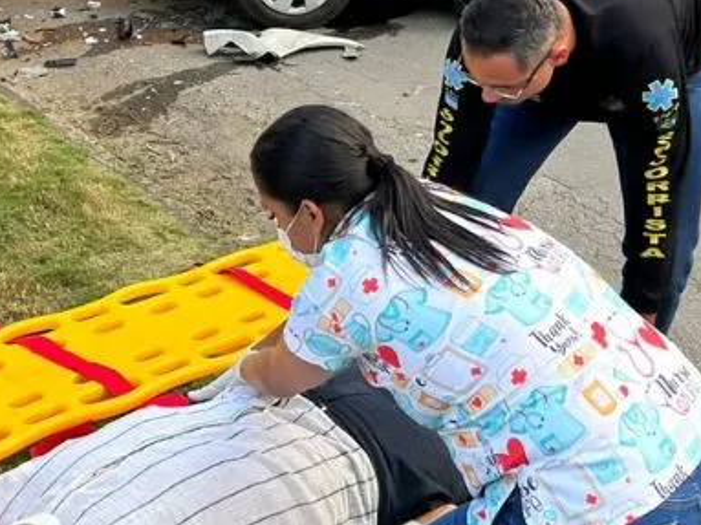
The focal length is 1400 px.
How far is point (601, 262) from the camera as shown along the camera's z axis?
195 inches

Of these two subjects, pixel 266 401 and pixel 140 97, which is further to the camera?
pixel 140 97

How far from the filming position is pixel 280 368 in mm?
2854

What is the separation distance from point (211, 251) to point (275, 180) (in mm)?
2226

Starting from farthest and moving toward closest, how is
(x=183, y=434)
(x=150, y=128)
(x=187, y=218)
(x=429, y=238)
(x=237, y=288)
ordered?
(x=150, y=128) > (x=187, y=218) > (x=237, y=288) > (x=183, y=434) > (x=429, y=238)

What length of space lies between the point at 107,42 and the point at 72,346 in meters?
3.57

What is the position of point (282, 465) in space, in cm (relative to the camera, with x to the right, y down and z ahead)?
(-15, 44, 310)

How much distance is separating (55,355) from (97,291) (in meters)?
0.63

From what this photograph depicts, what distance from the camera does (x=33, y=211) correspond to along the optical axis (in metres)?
4.97

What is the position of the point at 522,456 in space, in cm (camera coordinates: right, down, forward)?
(31, 35, 263)

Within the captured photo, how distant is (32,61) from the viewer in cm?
694

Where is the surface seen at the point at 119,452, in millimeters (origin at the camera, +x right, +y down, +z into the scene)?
(-519, 426, 3131)

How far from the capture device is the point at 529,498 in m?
2.63

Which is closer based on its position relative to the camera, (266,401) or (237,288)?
(266,401)

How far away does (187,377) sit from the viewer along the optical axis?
382 centimetres

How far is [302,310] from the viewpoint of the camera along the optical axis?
106 inches

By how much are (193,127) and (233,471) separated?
10.6ft

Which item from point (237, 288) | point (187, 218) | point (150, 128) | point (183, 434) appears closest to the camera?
point (183, 434)

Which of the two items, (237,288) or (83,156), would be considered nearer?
(237,288)

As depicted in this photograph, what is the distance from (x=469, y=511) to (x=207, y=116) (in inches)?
147

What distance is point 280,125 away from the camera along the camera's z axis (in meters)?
2.67

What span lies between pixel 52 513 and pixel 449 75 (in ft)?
5.14

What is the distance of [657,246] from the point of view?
3661 millimetres
